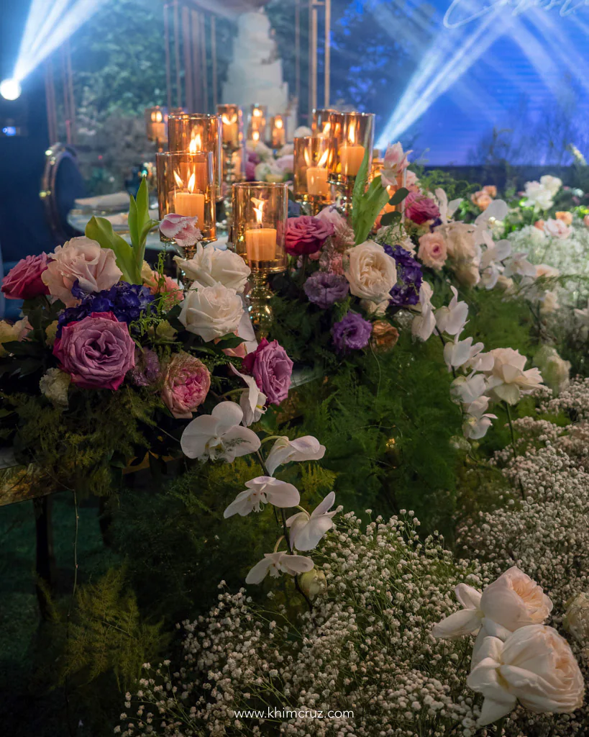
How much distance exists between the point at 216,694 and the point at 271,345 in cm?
49

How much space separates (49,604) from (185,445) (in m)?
0.41

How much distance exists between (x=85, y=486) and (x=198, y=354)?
26cm

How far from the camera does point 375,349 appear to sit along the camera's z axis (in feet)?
4.76

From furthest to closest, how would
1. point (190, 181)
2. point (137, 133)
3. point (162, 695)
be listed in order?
point (137, 133)
point (190, 181)
point (162, 695)

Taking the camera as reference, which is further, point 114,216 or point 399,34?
point 399,34

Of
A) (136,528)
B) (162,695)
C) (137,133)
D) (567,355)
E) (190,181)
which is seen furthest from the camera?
(137,133)

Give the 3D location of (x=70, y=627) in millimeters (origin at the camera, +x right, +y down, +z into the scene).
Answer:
(-319, 369, 978)

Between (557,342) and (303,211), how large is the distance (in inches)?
33.0

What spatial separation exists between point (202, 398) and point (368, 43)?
6.42 meters

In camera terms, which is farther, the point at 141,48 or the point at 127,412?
the point at 141,48

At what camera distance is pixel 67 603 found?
116 cm

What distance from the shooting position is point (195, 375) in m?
1.00

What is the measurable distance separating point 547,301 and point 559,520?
3.39 feet

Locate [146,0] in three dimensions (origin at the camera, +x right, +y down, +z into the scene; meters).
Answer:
(-1.31, -3.24, 6.05)

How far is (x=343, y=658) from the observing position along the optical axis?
2.81 feet

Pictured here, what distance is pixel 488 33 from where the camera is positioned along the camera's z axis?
20.1ft

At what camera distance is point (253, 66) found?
21.2 feet

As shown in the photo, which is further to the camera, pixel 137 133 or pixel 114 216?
pixel 137 133

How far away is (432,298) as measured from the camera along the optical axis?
1.64 metres

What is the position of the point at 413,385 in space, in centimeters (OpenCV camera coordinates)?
(24, 3, 139)

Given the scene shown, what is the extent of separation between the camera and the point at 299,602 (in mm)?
1008

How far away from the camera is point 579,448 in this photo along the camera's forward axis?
4.39 ft
